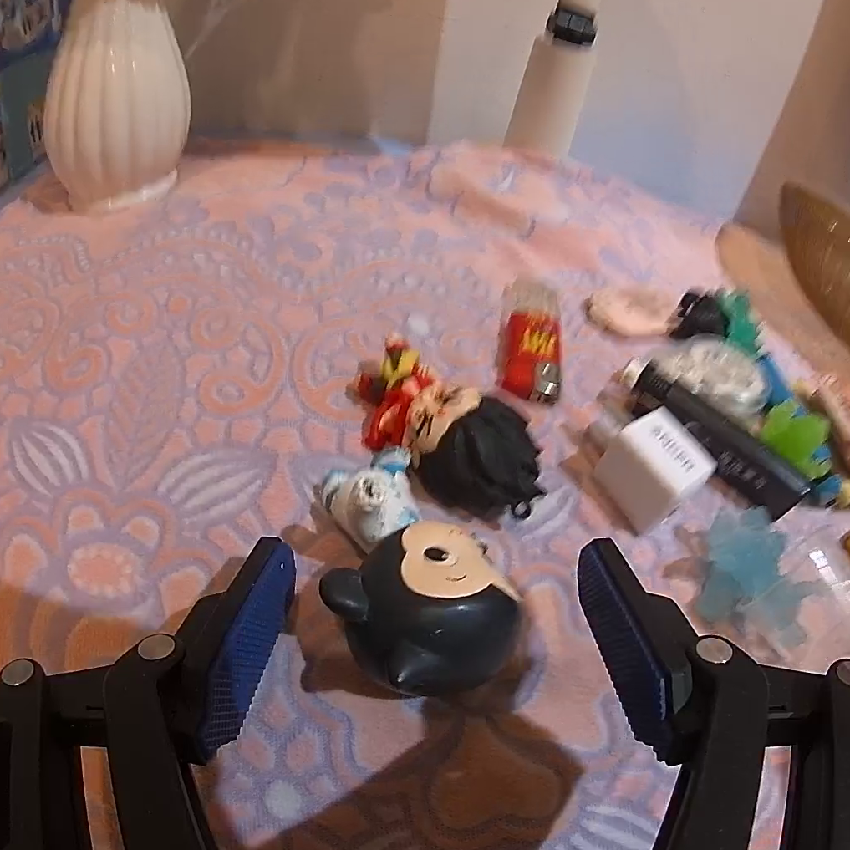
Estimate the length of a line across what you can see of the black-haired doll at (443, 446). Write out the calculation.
Actual size ≈ 3.1 cm
Edge pixels: (420, 483), (478, 391)
Size in pixels = √((478 − 420)² + (483 − 391)²) = 109 px
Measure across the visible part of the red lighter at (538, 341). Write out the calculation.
Actual size ≈ 2.6 cm
Edge pixels: (498, 341), (561, 342)
Size in pixels = √((561 − 498)² + (342 − 341)²) = 63 px
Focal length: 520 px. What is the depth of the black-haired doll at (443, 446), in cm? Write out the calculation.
Distance from the camera = focal length × actual size ÷ size in pixels = 520 × 3.1 ÷ 109 = 14.8 cm
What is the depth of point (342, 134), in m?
0.392
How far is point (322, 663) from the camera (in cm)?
11.1
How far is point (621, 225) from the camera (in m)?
0.291
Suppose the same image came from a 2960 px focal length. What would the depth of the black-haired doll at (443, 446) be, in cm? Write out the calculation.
Distance from the camera = focal length × actual size ÷ size in pixels = 2960 × 3.1 ÷ 109 = 84.2 cm
